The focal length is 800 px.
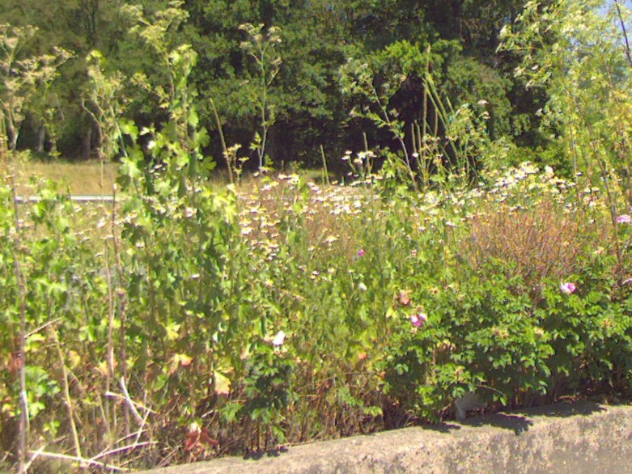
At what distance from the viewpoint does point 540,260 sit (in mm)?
2664

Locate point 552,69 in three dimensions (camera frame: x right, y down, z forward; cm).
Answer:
(93, -63, 309)

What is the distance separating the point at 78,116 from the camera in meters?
1.94

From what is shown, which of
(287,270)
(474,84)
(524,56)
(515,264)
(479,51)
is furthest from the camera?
(479,51)

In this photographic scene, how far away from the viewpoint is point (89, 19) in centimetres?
6132

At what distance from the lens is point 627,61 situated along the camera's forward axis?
3319mm

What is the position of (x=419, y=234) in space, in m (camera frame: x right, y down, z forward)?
(0.37, -0.01, 2.86)

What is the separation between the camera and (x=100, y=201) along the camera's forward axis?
1.97 metres

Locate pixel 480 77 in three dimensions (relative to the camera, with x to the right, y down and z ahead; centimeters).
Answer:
(920, -864, 4408)

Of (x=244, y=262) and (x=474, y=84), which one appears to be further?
(x=474, y=84)

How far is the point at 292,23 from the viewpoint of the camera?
1836 inches

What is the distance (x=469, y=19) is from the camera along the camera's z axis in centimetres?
5752

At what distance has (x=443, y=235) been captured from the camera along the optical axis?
310 centimetres

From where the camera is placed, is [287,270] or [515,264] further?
[287,270]

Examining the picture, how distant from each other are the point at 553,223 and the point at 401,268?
0.57 m

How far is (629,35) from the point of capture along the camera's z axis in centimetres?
320

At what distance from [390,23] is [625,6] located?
2208 inches

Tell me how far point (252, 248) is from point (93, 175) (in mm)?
790

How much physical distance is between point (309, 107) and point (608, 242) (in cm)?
4499

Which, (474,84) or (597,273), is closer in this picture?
(597,273)

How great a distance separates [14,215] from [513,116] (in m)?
48.6

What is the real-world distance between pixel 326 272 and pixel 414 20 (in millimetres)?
50940

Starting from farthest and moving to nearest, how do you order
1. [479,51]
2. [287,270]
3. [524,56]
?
[479,51], [287,270], [524,56]
